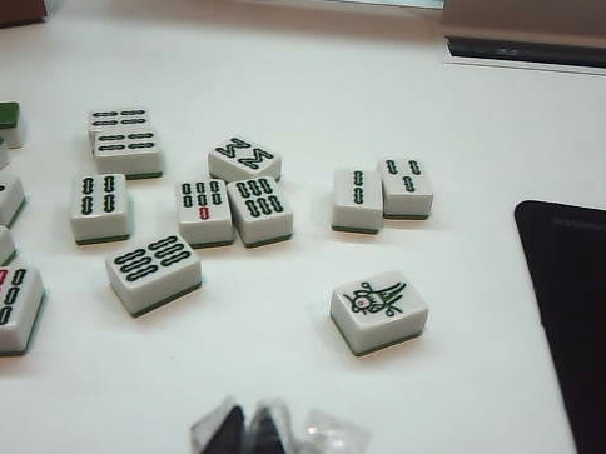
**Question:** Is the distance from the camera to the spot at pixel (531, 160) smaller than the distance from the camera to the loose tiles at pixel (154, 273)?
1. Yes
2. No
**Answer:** 2.

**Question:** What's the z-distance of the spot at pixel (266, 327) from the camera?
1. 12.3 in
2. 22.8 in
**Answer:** 1.

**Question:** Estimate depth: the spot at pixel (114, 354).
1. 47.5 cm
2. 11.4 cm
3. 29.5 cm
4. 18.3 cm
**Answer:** 3.

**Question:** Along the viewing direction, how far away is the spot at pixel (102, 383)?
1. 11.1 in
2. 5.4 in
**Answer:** 1.

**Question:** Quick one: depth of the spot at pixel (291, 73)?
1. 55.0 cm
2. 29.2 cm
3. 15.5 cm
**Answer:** 1.

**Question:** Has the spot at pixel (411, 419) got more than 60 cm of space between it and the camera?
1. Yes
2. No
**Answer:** 2.

